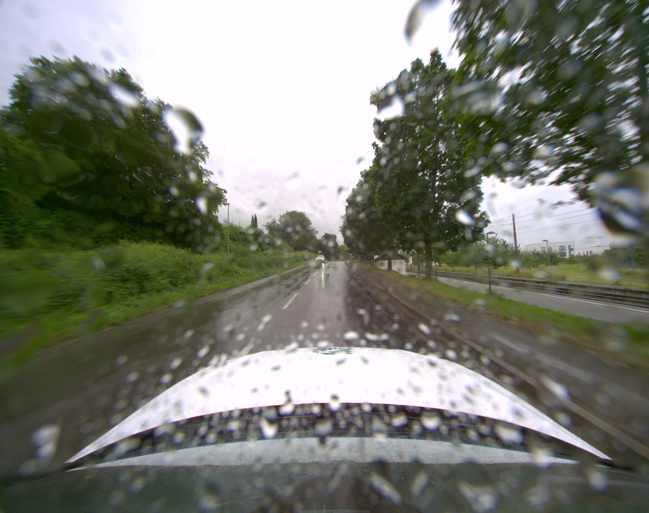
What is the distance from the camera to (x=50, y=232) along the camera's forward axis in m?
12.5

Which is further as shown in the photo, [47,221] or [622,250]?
[622,250]

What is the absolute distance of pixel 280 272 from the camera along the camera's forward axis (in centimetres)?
2253

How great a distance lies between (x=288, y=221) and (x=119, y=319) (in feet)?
224

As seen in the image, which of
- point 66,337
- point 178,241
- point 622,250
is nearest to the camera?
point 66,337

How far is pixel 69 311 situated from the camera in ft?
17.7

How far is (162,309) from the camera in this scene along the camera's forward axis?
7.08 m

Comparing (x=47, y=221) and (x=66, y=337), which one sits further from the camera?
(x=47, y=221)

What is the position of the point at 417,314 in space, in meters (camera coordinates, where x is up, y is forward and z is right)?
(-1.50, 6.21, 2.27)

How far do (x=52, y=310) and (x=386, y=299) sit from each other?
840 centimetres

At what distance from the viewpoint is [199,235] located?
21.9m

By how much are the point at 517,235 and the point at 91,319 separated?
42.3m

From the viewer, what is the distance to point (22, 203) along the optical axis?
10260 mm

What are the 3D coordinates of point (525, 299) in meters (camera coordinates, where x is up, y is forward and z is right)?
(-2.70, 14.88, 12.04)

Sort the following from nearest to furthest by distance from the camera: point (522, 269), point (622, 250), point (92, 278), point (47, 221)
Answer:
point (92, 278), point (47, 221), point (522, 269), point (622, 250)

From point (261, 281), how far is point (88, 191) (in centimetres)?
1086

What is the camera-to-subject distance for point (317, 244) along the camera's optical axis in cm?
7889

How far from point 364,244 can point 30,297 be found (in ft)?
81.6

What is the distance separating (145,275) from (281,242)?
2131 inches

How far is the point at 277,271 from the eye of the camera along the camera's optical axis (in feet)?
72.7

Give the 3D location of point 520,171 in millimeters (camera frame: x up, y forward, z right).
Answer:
(1669, 4912, 3879)

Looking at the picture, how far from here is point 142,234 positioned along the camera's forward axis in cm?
1718

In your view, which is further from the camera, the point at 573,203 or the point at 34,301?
the point at 573,203
